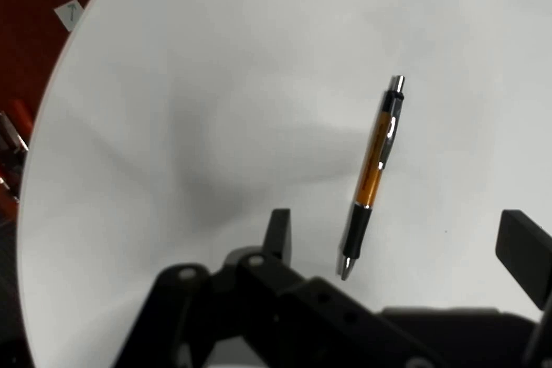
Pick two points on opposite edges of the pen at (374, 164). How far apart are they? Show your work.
True size ≈ 14.0 cm
Opposite edges: (341, 276), (401, 76)
Apparent size = √((401 - 341)² + (276 - 76)²) = 209 px
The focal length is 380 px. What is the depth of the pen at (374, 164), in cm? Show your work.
Distance = focal length × true size / apparent size = 380 × 14.0 / 209 = 25.5 cm
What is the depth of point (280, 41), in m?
0.227
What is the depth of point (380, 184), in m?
0.262
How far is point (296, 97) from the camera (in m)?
0.236
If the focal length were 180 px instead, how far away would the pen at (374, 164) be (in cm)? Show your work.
Distance = focal length × true size / apparent size = 180 × 14.0 / 209 = 12.1 cm
